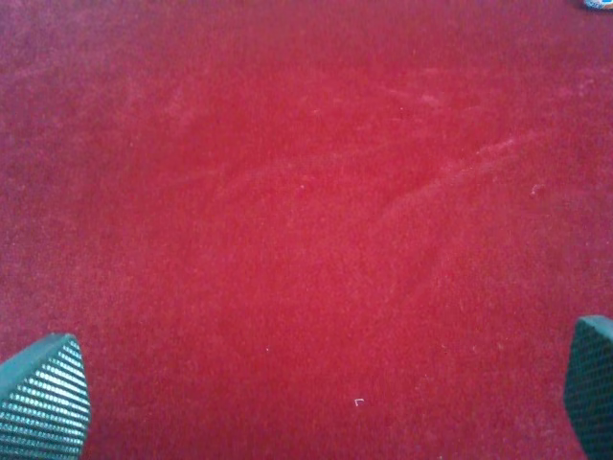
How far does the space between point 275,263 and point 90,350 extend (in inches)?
5.20

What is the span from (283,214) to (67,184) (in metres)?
0.166

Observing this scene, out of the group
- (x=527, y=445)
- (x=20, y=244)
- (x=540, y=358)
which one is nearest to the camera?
(x=527, y=445)

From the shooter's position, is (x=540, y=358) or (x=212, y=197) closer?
(x=540, y=358)

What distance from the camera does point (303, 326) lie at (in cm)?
38.5

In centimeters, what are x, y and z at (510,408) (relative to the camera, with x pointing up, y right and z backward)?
(-10.8, 12.2, -35.9)

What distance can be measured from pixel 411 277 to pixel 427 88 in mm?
190

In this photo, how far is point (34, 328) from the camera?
38.3 cm

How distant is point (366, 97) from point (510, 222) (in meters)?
0.163

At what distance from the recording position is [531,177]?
0.458m

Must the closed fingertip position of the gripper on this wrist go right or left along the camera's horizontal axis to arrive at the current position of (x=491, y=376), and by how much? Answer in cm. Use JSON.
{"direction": "right", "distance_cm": 11.1}

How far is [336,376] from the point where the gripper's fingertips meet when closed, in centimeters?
25.6

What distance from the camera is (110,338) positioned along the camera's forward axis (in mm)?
379

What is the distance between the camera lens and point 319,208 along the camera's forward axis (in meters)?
0.438

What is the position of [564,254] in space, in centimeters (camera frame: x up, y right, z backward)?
(-1.6, 18.2, -42.0)

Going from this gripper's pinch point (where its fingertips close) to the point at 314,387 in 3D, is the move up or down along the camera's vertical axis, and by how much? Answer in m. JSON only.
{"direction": "down", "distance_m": 0.069}

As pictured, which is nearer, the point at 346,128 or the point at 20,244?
the point at 20,244

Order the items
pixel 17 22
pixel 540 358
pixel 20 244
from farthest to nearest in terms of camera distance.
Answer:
pixel 17 22 → pixel 20 244 → pixel 540 358

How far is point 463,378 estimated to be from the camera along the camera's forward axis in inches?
14.50

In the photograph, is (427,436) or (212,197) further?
(212,197)

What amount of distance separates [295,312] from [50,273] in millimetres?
171

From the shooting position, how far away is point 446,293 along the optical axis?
400 millimetres

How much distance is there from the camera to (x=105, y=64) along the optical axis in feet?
1.704

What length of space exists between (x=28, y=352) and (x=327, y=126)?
39.7 cm

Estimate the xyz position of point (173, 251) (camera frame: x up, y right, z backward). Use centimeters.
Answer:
(-1.4, -9.6, -41.6)

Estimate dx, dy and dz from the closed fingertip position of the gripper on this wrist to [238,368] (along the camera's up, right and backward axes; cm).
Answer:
(-5.9, -4.8, -24.9)

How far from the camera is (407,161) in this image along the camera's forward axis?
464 mm
